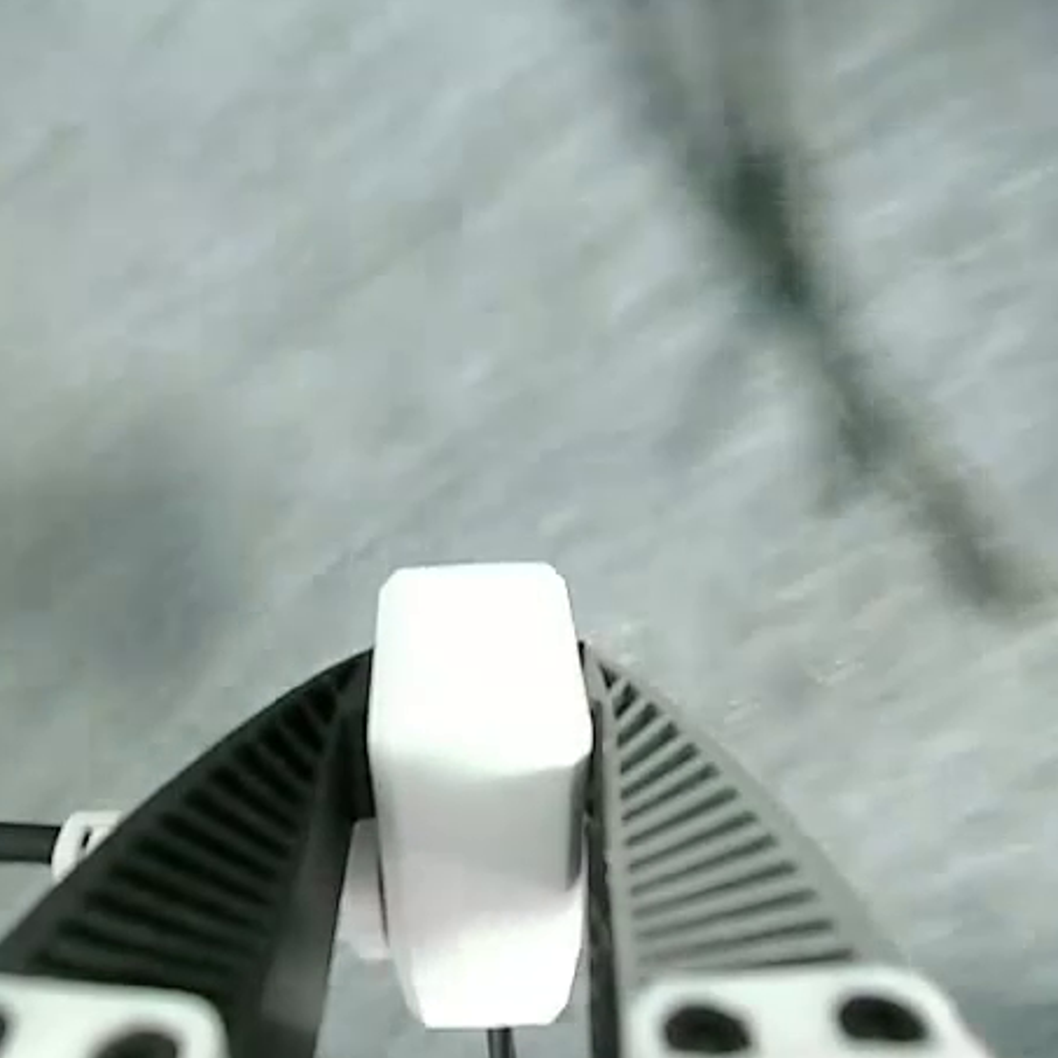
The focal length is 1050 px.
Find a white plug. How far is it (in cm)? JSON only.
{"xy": [468, 795], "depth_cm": 11.4}
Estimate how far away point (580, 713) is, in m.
0.113
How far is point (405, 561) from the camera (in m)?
0.198
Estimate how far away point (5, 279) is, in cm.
18.0
